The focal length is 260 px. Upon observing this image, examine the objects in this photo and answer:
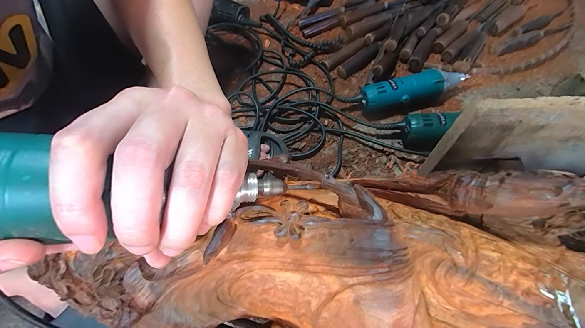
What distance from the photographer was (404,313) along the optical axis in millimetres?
122

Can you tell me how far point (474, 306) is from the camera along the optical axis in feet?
0.431

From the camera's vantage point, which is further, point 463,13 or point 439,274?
point 463,13

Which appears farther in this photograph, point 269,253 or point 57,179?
point 269,253

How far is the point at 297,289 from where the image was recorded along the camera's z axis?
0.152 metres

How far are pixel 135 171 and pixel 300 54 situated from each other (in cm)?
55.1

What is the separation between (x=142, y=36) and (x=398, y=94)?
0.404 meters

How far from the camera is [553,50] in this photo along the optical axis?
0.507 meters

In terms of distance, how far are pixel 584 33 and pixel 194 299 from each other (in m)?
0.894

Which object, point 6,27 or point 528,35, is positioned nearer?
point 6,27

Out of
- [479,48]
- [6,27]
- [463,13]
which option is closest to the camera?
[6,27]

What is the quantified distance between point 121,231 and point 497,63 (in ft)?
2.254

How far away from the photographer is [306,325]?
16.0 cm

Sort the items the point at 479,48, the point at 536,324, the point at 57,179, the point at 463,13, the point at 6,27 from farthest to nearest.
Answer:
the point at 463,13, the point at 479,48, the point at 6,27, the point at 536,324, the point at 57,179

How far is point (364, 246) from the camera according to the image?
135 millimetres

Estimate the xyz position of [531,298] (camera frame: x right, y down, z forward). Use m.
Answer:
(0.119, 0.067, 0.129)

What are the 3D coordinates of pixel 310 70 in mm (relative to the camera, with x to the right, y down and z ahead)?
(39, -206, 570)

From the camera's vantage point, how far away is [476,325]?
13.0 cm

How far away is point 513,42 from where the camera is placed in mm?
528

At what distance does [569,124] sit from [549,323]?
179 mm

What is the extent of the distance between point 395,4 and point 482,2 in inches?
8.25

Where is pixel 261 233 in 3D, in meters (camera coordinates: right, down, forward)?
(-0.021, 0.047, 0.173)

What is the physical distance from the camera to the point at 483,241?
5.90 inches
